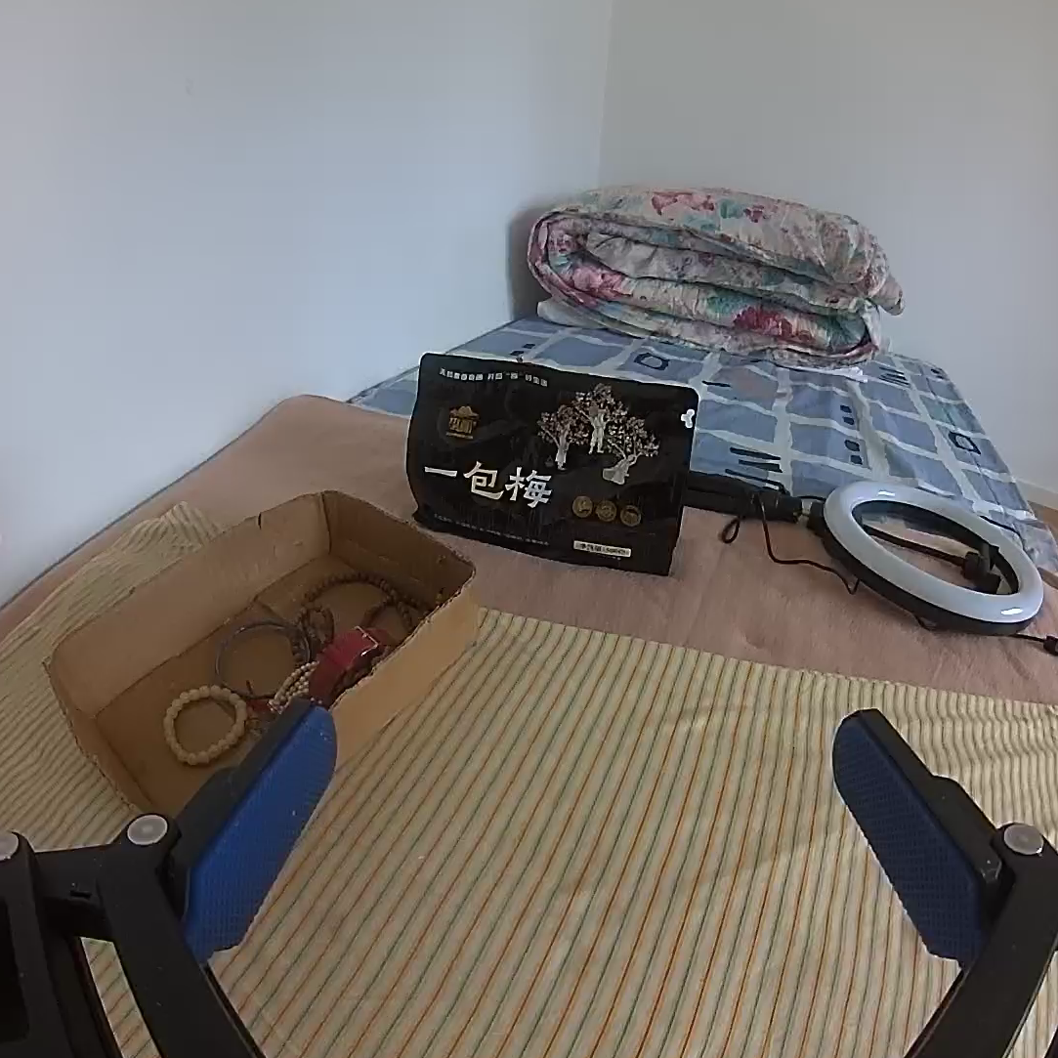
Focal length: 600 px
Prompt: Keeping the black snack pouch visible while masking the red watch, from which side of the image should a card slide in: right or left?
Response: Left

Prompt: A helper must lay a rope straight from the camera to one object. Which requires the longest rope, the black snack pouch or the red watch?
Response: The black snack pouch

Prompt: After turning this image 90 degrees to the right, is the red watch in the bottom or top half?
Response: Top

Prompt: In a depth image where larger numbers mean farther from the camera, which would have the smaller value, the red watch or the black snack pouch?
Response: The red watch

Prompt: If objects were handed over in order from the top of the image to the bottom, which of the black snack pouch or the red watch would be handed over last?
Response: The red watch

